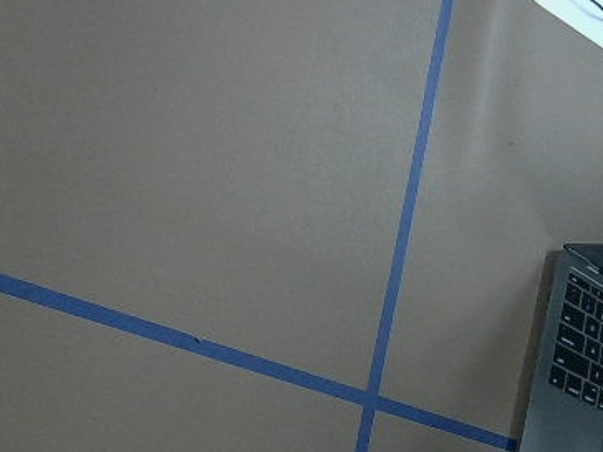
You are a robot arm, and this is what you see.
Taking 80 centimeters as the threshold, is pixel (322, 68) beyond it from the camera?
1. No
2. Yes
1. No

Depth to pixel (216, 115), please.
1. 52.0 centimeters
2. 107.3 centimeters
1. 52.0 centimeters

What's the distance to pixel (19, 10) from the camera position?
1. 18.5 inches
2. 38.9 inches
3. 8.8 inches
1. 18.5 inches

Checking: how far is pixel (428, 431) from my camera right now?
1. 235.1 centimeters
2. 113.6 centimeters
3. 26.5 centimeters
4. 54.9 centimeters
4. 54.9 centimeters

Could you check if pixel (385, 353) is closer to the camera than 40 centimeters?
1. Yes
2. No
2. No

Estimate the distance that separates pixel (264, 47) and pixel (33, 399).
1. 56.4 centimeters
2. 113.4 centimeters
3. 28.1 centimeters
3. 28.1 centimeters

